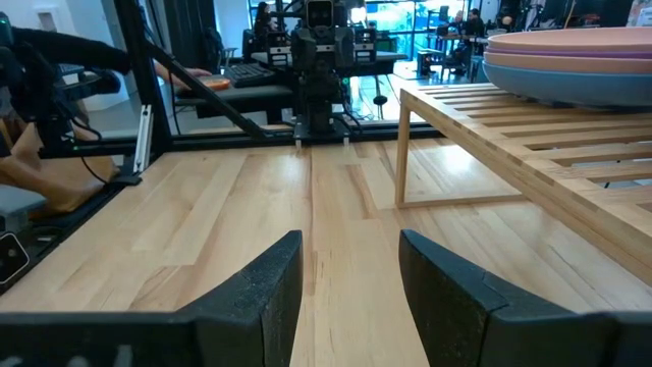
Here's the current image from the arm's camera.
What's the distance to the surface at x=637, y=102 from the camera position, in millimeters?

253

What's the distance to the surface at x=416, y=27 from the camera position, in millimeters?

4479

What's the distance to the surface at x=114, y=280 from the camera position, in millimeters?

361

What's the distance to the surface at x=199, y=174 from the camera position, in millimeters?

626

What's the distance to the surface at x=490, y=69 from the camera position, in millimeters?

321

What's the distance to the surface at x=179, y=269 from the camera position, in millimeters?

376

